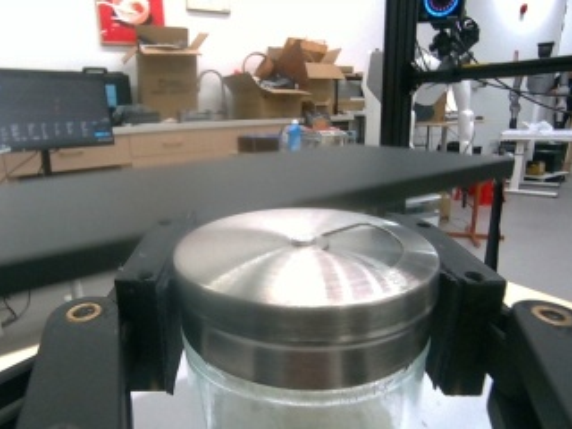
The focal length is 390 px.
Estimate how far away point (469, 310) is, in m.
0.073
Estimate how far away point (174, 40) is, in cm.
254.5
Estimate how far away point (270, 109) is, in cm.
281.0
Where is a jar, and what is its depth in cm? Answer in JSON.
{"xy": [306, 281], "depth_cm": 7.1}
